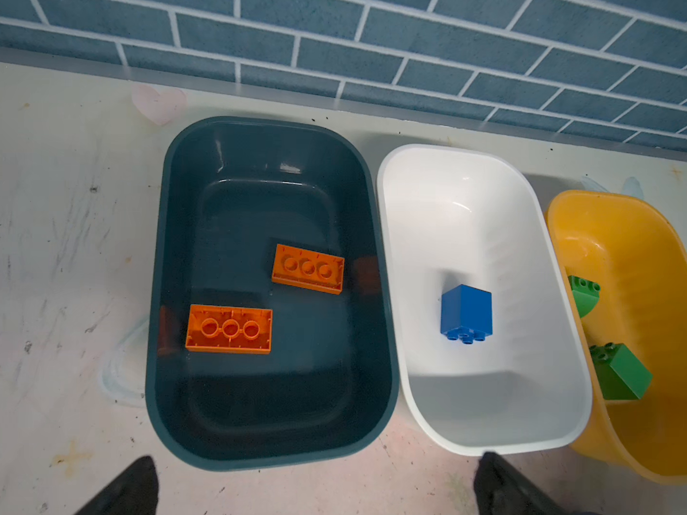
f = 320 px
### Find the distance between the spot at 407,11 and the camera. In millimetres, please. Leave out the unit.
344

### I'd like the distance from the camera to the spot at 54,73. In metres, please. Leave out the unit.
0.305

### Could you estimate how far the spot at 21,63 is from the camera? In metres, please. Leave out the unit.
0.307

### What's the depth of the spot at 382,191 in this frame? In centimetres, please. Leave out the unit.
28.1

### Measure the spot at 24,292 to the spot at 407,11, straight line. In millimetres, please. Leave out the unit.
416

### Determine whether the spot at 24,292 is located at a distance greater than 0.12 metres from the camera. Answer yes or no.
yes

